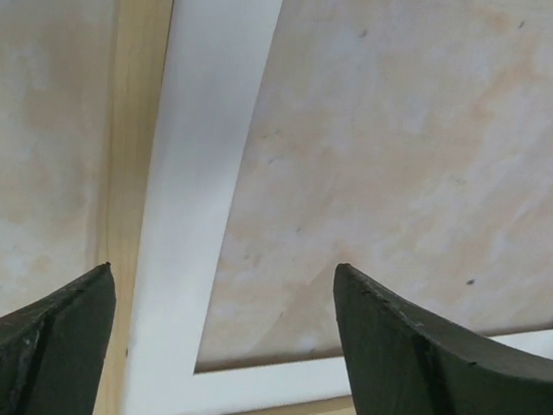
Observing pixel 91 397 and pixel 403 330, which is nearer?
pixel 403 330

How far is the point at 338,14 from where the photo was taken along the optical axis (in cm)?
16.8

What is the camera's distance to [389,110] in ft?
0.656

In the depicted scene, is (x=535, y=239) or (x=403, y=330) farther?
(x=535, y=239)

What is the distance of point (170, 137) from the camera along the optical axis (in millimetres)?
164

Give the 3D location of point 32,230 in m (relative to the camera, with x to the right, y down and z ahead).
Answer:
(-0.094, 0.009, 0.159)

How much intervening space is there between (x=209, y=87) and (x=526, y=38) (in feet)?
0.503

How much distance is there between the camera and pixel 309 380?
0.272 m

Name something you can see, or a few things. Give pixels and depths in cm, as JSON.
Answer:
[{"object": "white mat", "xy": [211, 118], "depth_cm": 16.7}]

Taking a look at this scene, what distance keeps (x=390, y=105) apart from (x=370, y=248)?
0.259ft

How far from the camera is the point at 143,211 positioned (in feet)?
0.524

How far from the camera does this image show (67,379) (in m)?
0.099

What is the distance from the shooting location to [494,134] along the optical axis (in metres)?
0.235

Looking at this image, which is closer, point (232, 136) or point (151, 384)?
point (232, 136)

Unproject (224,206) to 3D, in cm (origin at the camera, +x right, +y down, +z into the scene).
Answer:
(-2.3, 0.0, 19.0)

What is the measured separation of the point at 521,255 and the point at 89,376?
0.285 metres

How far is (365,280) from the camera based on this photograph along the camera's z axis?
0.413 feet

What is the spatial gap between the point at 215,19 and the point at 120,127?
1.97 inches
